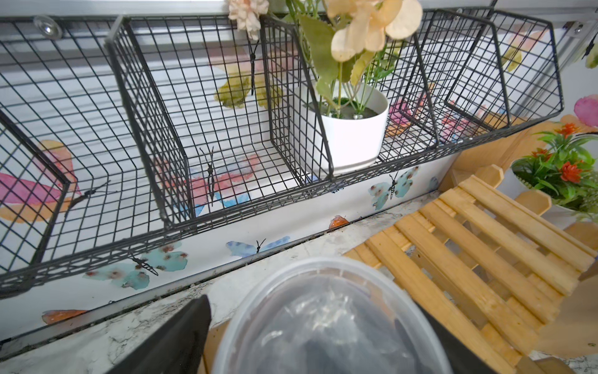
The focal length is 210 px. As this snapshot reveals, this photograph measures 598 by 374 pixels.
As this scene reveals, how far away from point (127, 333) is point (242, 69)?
16.89 inches

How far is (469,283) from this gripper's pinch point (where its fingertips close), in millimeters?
128

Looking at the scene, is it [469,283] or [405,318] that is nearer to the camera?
[405,318]

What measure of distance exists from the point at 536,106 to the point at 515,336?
69.2 cm

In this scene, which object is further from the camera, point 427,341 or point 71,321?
point 71,321

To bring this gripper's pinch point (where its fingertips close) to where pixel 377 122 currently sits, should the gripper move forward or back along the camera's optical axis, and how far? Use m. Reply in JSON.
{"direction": "forward", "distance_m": 0.090}

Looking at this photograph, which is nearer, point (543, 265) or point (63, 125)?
point (543, 265)

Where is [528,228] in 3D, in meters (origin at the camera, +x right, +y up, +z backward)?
(0.194, -0.031, -0.179)

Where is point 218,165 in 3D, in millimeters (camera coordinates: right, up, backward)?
(-123, 34, -309)

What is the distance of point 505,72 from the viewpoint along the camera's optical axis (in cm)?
47.2

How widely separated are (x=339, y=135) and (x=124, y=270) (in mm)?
411

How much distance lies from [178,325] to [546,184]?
49.3 centimetres

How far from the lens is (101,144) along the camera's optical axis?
0.215m

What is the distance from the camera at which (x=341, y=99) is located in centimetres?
19.9

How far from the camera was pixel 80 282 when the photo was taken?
0.330 meters

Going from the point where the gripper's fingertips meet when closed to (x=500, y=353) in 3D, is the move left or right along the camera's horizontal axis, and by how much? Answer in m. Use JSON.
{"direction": "right", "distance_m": 0.115}

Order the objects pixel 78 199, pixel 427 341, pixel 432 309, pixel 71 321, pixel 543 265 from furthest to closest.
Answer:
pixel 71 321 → pixel 78 199 → pixel 543 265 → pixel 432 309 → pixel 427 341

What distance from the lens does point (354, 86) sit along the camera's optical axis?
0.180 metres

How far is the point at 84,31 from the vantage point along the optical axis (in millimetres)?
160

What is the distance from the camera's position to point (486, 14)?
0.303m

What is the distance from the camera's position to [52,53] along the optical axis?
0.162 metres

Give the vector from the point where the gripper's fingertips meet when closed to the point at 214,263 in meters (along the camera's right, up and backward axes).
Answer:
(-0.178, -0.090, -0.332)

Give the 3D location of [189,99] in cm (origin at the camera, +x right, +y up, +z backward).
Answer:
(-12.8, 9.6, -23.8)

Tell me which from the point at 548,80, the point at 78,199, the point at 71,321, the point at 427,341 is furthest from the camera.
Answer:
the point at 548,80

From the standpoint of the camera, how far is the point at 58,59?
0.162 meters

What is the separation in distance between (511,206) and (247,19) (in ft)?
0.934

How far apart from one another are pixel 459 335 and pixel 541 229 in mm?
133
